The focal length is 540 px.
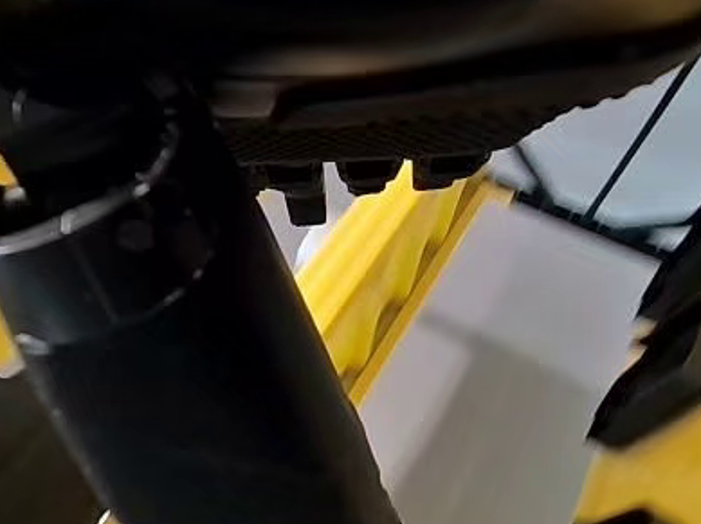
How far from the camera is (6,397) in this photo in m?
0.145

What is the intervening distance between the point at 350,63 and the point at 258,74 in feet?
0.035

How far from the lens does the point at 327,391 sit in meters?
0.075

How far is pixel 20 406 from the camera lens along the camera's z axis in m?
0.149

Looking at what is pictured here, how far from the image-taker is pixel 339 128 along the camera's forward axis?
0.072 m

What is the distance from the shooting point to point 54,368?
58 millimetres

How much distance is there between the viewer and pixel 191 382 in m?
0.062

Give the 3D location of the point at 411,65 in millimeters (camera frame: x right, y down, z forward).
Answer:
(7, -23, 66)

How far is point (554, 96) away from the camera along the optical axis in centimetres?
6.9

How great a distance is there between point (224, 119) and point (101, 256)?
0.024 metres

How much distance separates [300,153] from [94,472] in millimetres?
51

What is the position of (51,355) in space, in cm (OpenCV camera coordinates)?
(-3.3, 1.0, 5.7)

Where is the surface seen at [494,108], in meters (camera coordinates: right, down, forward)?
(0.018, -0.019, 0.071)

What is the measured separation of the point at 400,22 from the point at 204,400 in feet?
0.162

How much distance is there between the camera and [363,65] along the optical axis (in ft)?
0.213

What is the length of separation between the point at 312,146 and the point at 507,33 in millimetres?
28

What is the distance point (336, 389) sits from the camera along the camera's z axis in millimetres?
79

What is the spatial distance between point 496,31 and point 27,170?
0.054 metres
